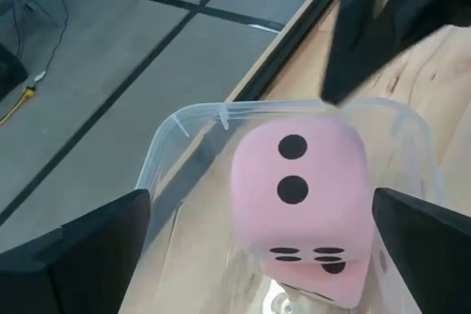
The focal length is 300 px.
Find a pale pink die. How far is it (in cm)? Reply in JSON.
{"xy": [299, 179], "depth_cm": 16.7}
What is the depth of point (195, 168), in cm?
38.2
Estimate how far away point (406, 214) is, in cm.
9.0
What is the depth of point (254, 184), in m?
0.173
